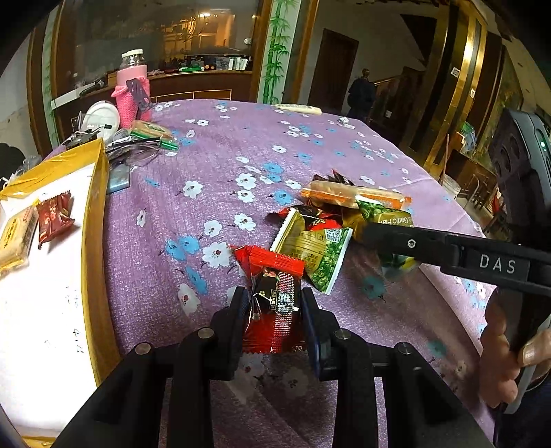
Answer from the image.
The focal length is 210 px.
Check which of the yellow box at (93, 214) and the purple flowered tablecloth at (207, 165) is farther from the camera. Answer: purple flowered tablecloth
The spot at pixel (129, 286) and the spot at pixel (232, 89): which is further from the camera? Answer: spot at pixel (232, 89)
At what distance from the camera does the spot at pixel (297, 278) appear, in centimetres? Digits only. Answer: 12.5
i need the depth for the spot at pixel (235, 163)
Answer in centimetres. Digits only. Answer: 26.5
